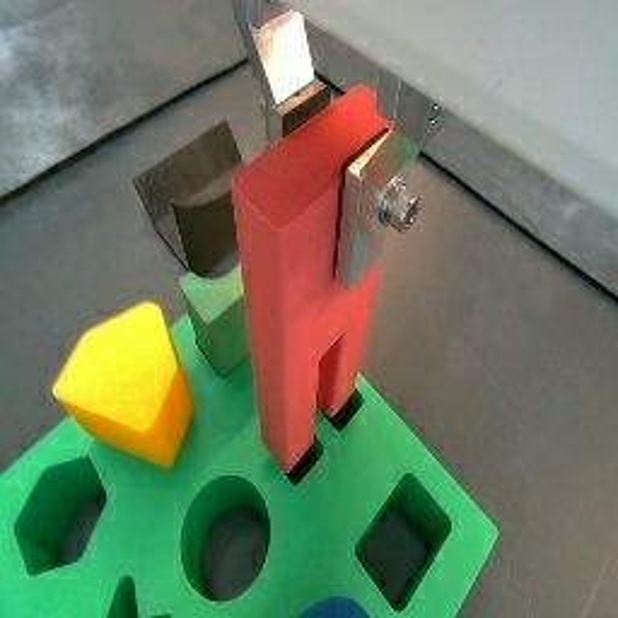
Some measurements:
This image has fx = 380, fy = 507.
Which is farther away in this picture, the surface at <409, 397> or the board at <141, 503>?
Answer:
the surface at <409, 397>
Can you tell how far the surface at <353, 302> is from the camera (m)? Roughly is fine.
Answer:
0.18 m
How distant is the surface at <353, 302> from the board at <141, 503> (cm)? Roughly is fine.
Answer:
16 cm
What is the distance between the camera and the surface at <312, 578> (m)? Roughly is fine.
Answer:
0.21 m
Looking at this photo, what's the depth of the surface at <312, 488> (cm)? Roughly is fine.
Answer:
23 cm
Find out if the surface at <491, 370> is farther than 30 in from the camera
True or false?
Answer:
false
